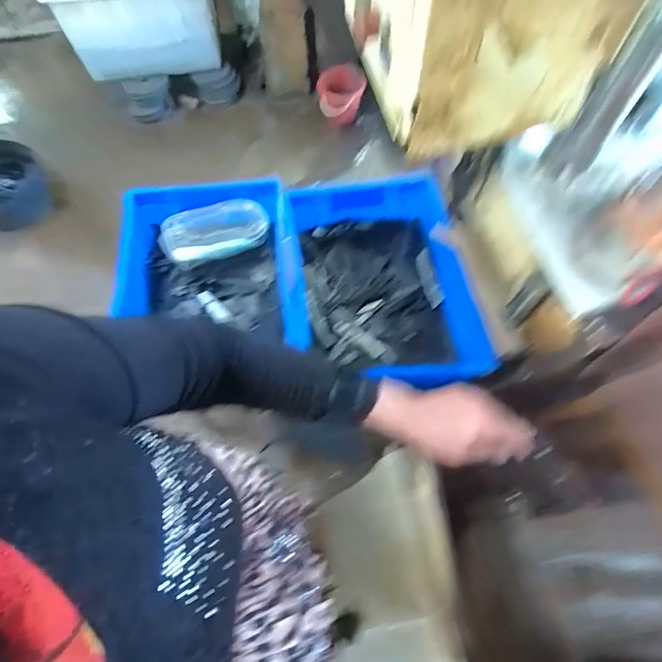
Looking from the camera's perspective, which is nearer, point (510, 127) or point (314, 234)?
point (510, 127)

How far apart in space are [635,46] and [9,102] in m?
2.760

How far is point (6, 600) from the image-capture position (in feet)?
0.471

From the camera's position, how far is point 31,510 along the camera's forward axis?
17.9 cm

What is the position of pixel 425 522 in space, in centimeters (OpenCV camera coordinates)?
(12.3, 25.0, 52.9)

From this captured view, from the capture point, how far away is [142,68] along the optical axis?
1.778m

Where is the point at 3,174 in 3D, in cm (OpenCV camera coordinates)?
(-135.3, -64.6, 167.3)

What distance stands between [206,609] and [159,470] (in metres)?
0.082

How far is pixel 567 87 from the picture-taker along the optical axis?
40.8 cm

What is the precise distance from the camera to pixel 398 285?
0.789m

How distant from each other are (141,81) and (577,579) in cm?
231.6

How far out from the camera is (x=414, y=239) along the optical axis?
0.815m

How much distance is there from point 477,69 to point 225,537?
17.14 inches

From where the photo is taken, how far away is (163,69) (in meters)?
1.767

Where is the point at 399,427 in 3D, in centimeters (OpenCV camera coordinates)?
(7.2, 10.2, 42.7)

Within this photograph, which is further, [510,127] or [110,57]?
[110,57]

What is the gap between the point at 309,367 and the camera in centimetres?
43.0

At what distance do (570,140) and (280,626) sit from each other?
641mm

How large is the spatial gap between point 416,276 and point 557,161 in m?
0.298

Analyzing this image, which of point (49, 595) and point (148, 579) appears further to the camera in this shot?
point (148, 579)

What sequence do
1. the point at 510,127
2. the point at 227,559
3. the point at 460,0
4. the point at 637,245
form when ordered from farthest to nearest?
1. the point at 637,245
2. the point at 510,127
3. the point at 460,0
4. the point at 227,559

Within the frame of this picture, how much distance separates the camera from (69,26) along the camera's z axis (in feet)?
5.852

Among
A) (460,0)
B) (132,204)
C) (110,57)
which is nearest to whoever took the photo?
(460,0)
